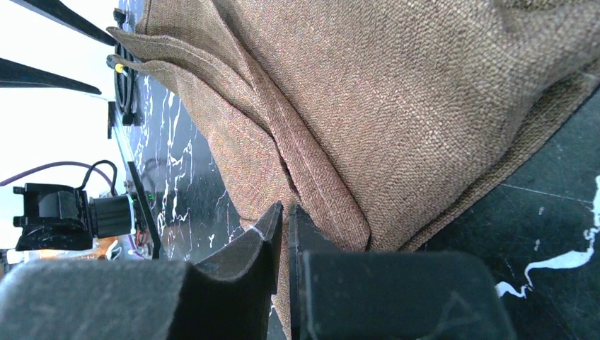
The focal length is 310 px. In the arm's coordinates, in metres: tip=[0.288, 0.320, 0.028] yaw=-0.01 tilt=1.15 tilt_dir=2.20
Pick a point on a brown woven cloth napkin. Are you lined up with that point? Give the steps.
Brown woven cloth napkin: at (371, 106)
Spot straight below the gripper: (288, 208)
Error right in the image ~ 0.048 m
Error up in the image ~ 0.043 m
Image right, in the arm's axes = (cos(yaw), sin(yaw)) = (cos(-0.01), sin(-0.01)) = (1.000, -0.010)
Image up, in the arm's axes = (-sin(yaw), cos(yaw)) = (0.010, 1.000)
Move = error right * image right + error up * image up = 0.048 * (1.000, -0.010) + 0.043 * (0.010, 1.000) = (0.048, 0.043) m
Goal = tip + move = (0.288, 0.320) + (0.048, 0.043) = (0.336, 0.363) m
Distance to move = sqrt(0.048**2 + 0.043**2) = 0.064 m
Lined up (within 0.02 m)? 0.064 >= 0.02, so no
